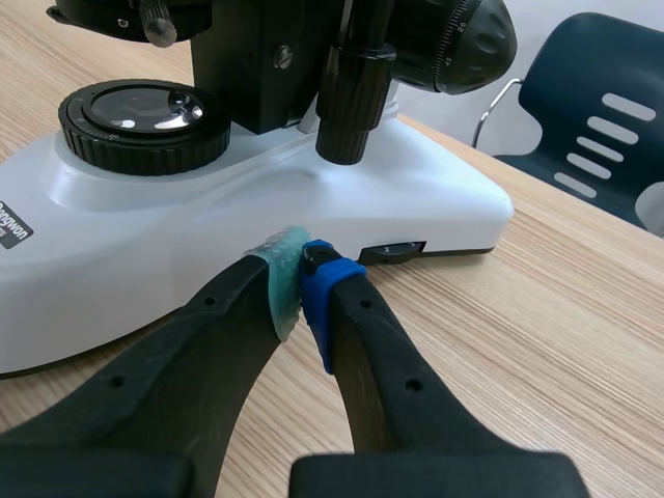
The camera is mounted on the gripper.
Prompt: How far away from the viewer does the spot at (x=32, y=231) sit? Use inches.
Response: I'd estimate 5.6 in.

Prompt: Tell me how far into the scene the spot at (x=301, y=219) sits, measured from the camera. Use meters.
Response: About 0.186 m from the camera.

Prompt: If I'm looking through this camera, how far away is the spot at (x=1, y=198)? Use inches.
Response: Roughly 5.9 in from the viewpoint.

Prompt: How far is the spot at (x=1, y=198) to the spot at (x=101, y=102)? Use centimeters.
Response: Looks like 5.2 cm.

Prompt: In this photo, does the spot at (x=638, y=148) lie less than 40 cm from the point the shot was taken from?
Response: No.

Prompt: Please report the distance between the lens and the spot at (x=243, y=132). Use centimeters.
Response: Somewhere near 18.9 cm.

